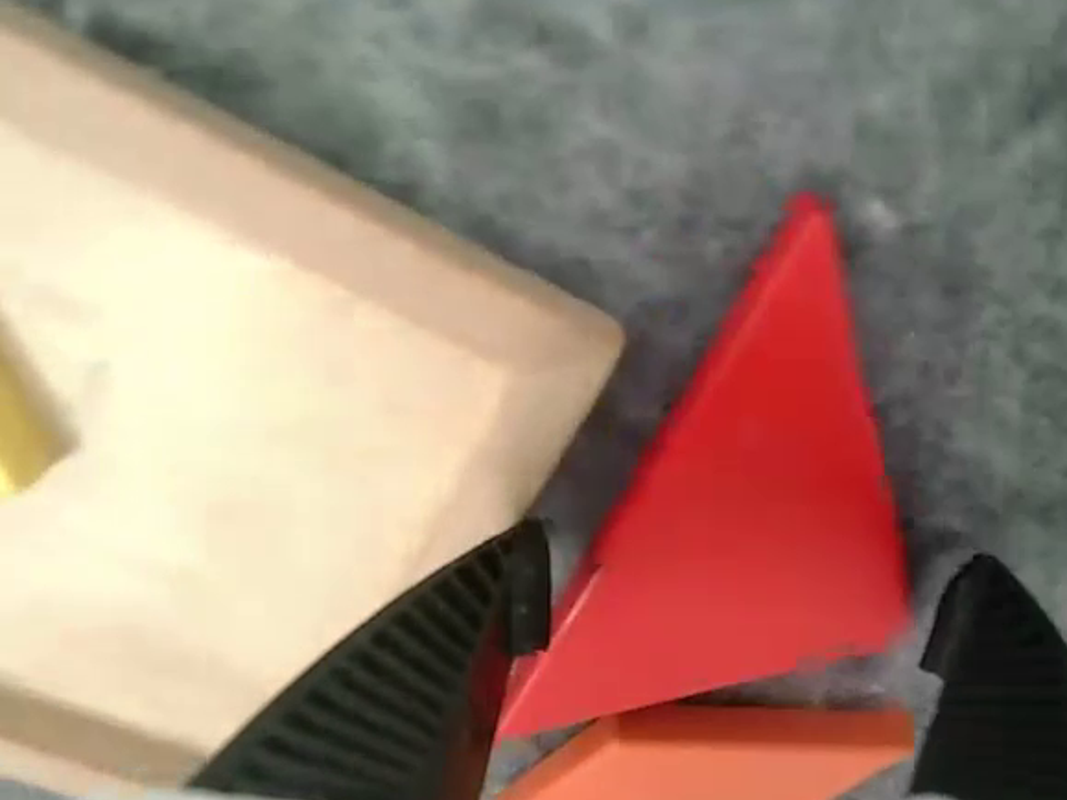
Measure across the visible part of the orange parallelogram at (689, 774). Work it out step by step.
Real size ~ 5.9 cm
Endpoints: (525, 771), (864, 779)
Size in pixels = sqrt((864 - 525)**2 + (779 - 771)**2) = 339 px
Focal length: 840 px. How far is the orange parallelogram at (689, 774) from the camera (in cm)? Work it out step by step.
Depth = focal length * real size / size in pixels = 840 * 5.9 / 339 = 14.6 cm
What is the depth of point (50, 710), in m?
0.146
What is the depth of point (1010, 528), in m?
0.124
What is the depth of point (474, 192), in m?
0.104
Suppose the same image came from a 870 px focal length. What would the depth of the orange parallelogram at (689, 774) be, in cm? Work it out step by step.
Depth = focal length * real size / size in pixels = 870 * 5.9 / 339 = 15.1 cm
